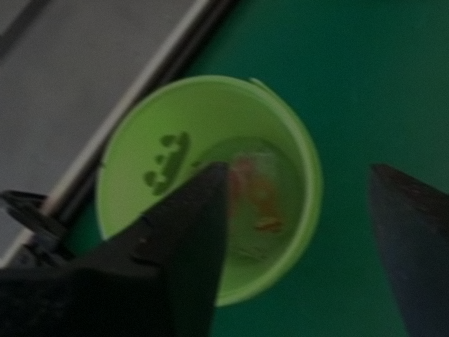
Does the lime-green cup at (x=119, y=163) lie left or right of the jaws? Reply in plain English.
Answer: With the gripper as reference, the lime-green cup at (x=119, y=163) sits to the left.
